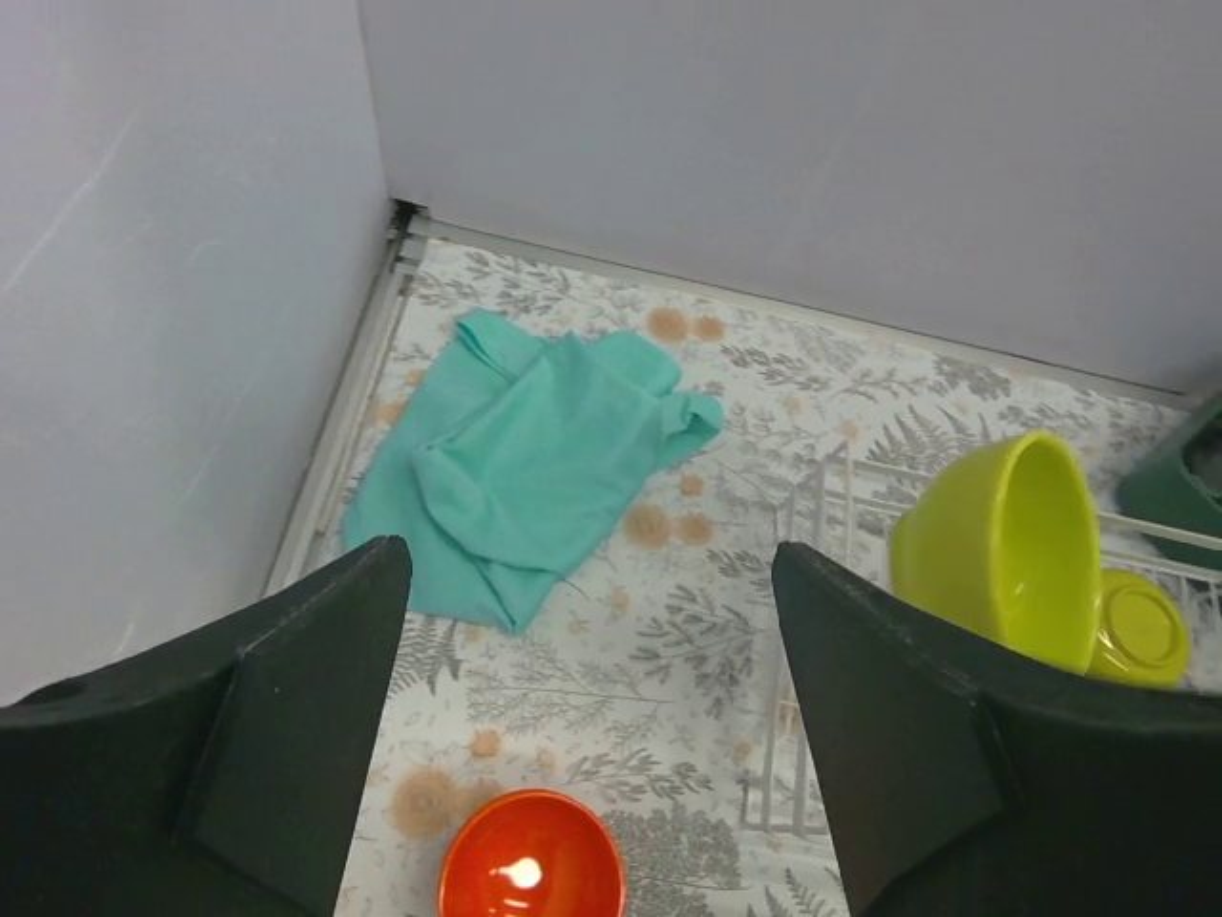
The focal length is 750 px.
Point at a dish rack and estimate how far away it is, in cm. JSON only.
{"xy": [846, 505], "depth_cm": 64.3}
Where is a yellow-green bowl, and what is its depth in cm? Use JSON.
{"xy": [995, 553], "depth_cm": 26.2}
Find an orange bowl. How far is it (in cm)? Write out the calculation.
Location: (531, 854)
Endpoints: (447, 853), (617, 853)
Size in the image = 617 - 447 = 170 px
Physical size: about 10.3 cm
Distance = focal length * physical size / size in the image = 750 * 10.3 / 170 = 45.4 cm
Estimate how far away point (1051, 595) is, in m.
0.311
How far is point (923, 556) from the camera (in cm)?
29.1
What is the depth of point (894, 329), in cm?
75.5
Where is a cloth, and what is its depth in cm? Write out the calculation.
Location: (527, 440)
Endpoints: (428, 375), (603, 540)
Size in the image = sqrt((603 - 428)^2 + (540 - 375)^2) = 241 px
Physical size: about 20.7 cm
Distance = focal length * physical size / size in the image = 750 * 20.7 / 241 = 64.4 cm
